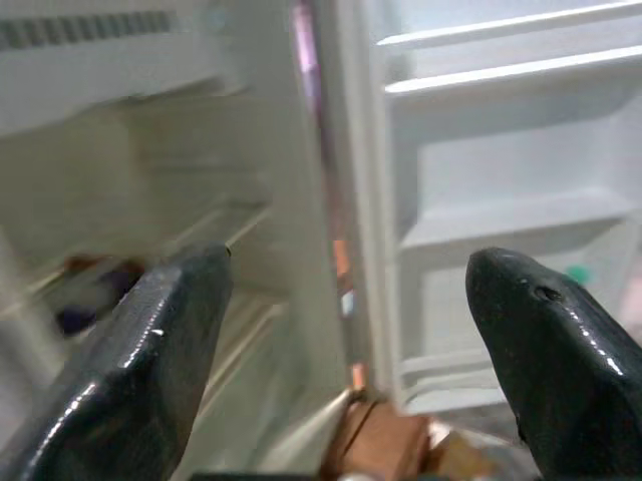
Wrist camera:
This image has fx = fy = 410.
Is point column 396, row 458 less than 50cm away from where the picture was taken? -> no
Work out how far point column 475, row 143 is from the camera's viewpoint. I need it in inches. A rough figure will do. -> That's 21in.
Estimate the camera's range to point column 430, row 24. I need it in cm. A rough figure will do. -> 47cm, roughly.
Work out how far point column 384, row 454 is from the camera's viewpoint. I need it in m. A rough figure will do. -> It's about 0.75m away.
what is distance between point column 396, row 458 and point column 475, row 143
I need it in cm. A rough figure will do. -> Estimated: 57cm.
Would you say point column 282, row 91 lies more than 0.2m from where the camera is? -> yes
